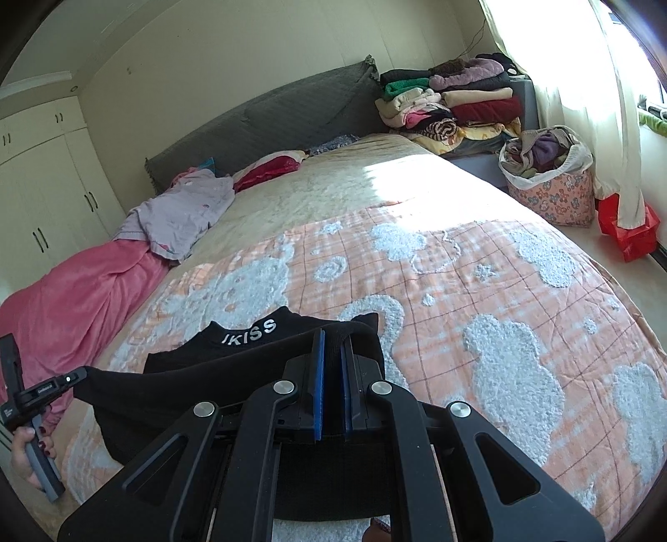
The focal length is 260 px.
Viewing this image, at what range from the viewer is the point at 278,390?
0.075 m

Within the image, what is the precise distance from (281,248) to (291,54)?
2014 millimetres

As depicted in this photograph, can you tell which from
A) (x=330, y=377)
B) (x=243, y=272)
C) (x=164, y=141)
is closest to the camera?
(x=330, y=377)

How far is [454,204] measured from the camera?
19.15 inches

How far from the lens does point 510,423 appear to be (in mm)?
150

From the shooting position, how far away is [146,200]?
2.087m

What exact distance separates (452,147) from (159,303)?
1533 millimetres

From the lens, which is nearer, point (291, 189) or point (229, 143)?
point (291, 189)

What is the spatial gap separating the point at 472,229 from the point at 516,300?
0.180 metres

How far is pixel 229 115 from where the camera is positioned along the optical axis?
1.683 m

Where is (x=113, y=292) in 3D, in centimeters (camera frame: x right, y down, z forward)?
(-67.1, 5.8, 57.6)

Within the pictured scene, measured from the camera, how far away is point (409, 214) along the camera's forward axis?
0.515 metres

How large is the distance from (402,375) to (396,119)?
1.617 metres

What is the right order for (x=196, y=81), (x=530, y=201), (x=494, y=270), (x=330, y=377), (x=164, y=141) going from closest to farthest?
(x=330, y=377), (x=494, y=270), (x=530, y=201), (x=196, y=81), (x=164, y=141)

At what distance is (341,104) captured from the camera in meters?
1.605

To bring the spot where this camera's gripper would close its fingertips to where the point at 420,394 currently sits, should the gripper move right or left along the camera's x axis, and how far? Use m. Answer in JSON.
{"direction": "right", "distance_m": 0.083}

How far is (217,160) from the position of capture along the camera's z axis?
1802 mm

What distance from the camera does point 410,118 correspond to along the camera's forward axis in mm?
1257

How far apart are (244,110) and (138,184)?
55.58 inches

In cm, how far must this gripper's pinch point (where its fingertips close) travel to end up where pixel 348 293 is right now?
24.8

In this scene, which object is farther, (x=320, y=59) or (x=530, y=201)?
(x=320, y=59)

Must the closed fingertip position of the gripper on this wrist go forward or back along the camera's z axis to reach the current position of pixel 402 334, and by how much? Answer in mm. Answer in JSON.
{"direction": "forward", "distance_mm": 152}

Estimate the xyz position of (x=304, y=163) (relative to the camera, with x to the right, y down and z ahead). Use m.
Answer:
(-0.168, -0.677, 1.468)

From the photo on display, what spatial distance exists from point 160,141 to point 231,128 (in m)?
0.837

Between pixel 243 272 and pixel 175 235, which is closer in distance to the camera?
pixel 243 272

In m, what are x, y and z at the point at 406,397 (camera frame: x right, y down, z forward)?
(0.023, 0.038, 0.070)

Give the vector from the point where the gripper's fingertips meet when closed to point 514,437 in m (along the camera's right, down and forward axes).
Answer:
(0.152, 0.100, 0.010)
